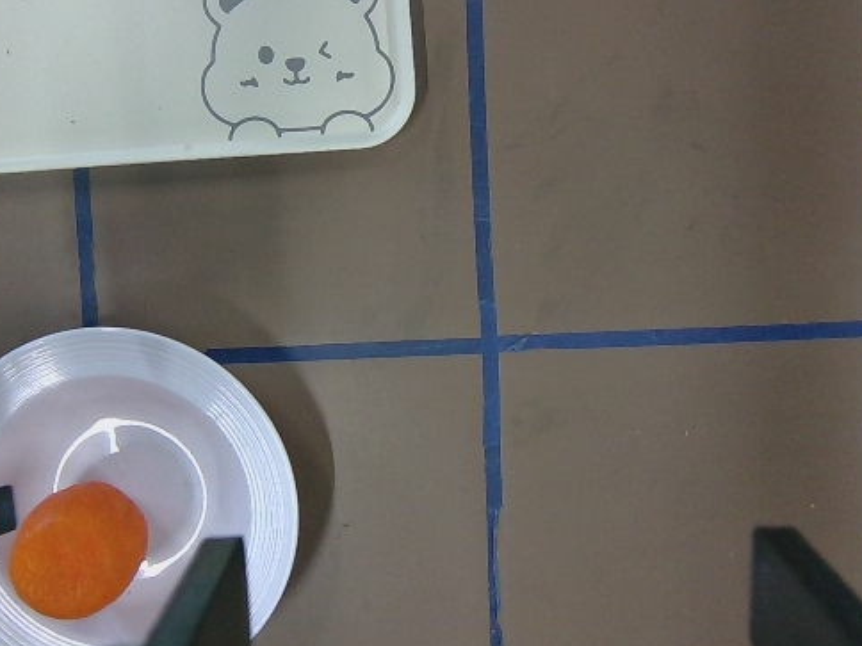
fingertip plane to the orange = 28.1 cm
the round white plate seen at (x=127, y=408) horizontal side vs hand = Left
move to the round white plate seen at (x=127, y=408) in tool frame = Left by 19.8 cm, down by 7.4 cm, forward by 33.5 cm
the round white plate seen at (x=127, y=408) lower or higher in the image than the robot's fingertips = Higher
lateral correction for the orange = Left
